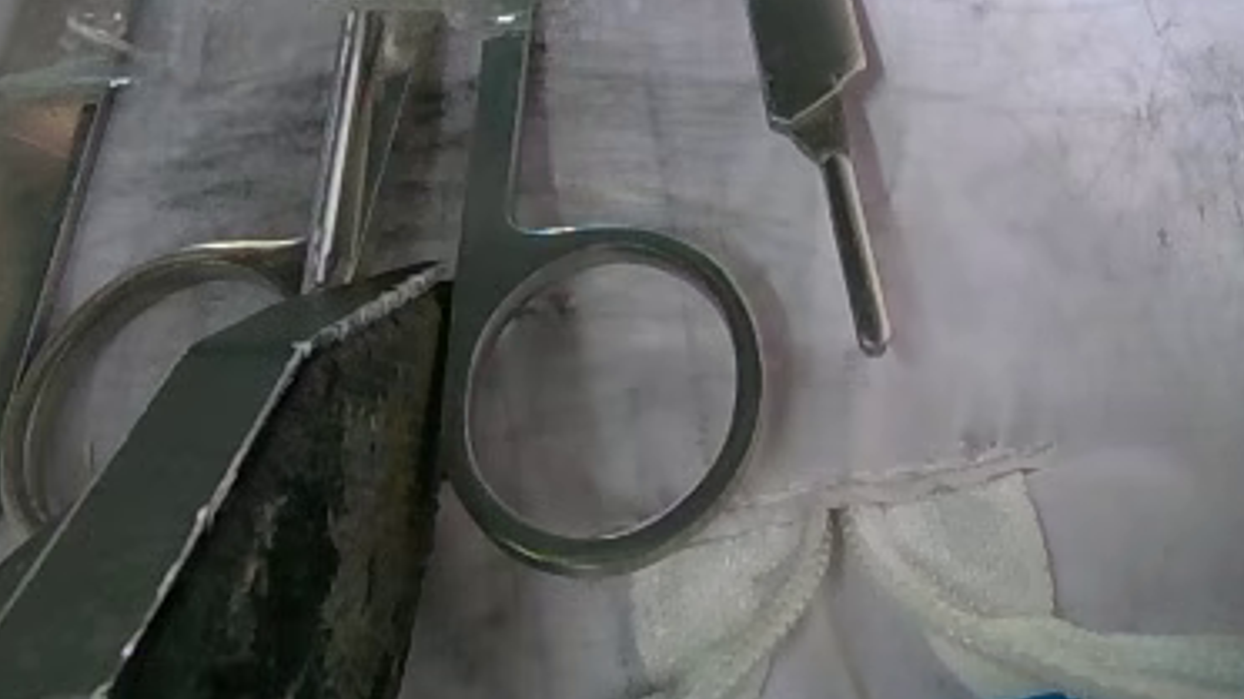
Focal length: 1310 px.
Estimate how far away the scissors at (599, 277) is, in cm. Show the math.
Actual size ≈ 2.3 cm
Endpoints: (456, 259), (741, 295)
Size in the image = √((741 - 456)² + (295 - 259)²) = 287 px
Distance = focal length × actual size / size in the image = 1310 × 2.3 / 287 = 10.5 cm
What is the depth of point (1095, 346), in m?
0.100
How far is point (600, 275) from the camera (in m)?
0.106
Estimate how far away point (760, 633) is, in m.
0.089
